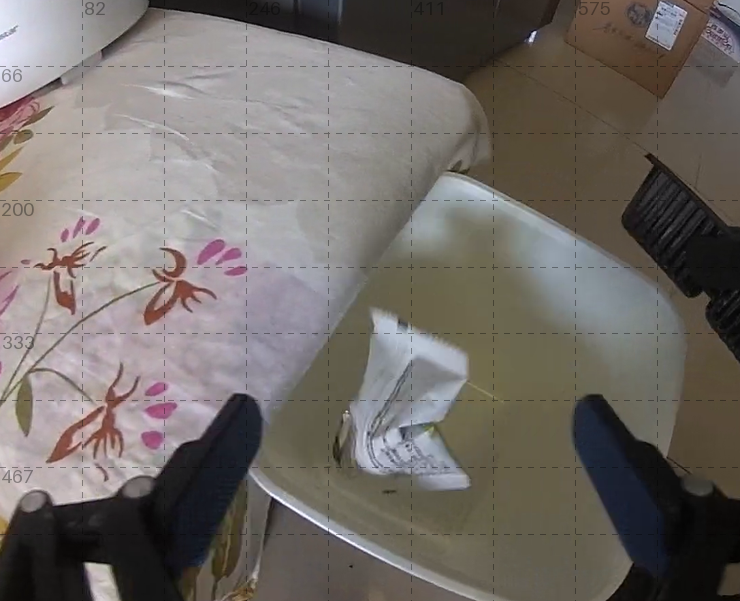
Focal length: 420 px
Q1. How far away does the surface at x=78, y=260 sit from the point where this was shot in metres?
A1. 0.168 m

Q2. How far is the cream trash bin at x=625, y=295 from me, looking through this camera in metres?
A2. 0.248 m

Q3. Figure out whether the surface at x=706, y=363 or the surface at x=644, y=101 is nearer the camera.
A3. The surface at x=706, y=363

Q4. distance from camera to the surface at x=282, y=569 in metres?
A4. 0.365 m

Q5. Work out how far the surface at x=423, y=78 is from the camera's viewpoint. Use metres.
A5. 0.242 m

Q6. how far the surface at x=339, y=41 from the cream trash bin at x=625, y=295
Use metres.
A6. 0.369 m

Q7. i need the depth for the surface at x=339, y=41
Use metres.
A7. 0.383 m

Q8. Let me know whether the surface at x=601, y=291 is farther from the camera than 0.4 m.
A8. No

